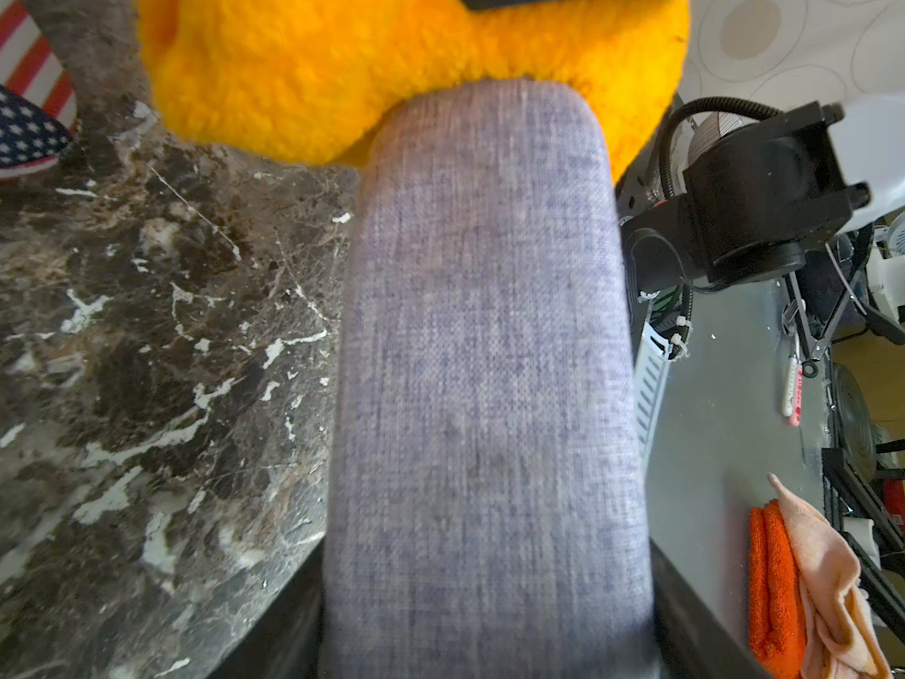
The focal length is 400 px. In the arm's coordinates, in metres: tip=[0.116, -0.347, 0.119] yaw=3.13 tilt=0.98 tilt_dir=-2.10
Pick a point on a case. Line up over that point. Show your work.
Case: pixel (491, 368)
Where the gripper would land: (484, 547)
Offset right in the image ~ -0.020 m
Offset up in the image ~ 0.033 m
Image right, in the arm's axes = (cos(yaw), sin(yaw)) = (cos(3.13), sin(3.13)) = (-1.000, 0.012)
Image up, in the arm's axes = (-sin(yaw), cos(yaw)) = (-0.012, -1.000)
Move = offset right * image right + offset up * image up = -0.020 * (-1.000, 0.012) + 0.033 * (-0.012, -1.000) = (0.020, -0.033) m
Goal = tip + move = (0.116, -0.347) + (0.020, -0.033) = (0.136, -0.380) m
Distance to move = sqrt(0.020**2 + (-0.033)**2) = 0.039 m
Lined up to begin with (within 0.02 m)? 0.039 >= 0.02, so no
